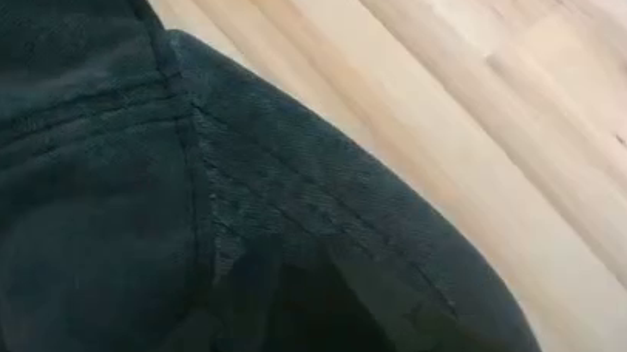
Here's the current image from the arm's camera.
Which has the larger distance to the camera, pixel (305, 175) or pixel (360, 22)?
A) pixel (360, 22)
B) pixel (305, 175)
A

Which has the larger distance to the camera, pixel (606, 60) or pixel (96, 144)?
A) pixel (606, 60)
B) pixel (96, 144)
A

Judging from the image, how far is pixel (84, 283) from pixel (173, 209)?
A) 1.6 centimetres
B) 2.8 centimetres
B

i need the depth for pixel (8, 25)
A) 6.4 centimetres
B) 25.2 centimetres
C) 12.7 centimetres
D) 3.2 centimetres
C

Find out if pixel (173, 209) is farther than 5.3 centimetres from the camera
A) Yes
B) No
A

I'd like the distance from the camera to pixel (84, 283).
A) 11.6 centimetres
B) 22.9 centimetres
A

